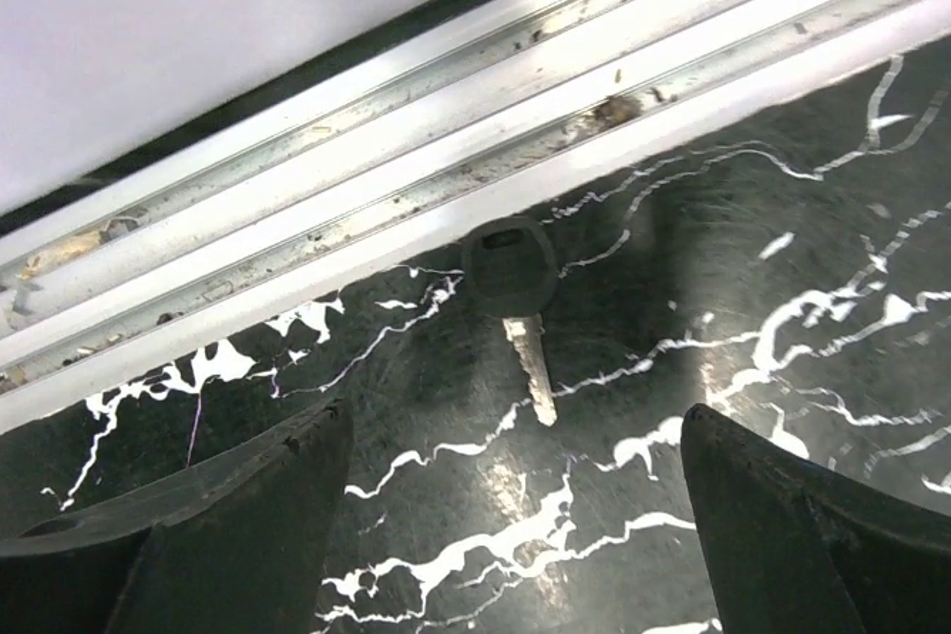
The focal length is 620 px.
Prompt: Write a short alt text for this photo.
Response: A key lies on a marble-patterned surface beside a dirty metal track, in front of a gripper.

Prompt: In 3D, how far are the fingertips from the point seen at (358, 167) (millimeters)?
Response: Around 91mm

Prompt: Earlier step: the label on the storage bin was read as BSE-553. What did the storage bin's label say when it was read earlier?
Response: BSE-553

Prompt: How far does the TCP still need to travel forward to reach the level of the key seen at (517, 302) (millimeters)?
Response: Around 42mm

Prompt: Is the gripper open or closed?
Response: Open

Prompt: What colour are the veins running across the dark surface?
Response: White

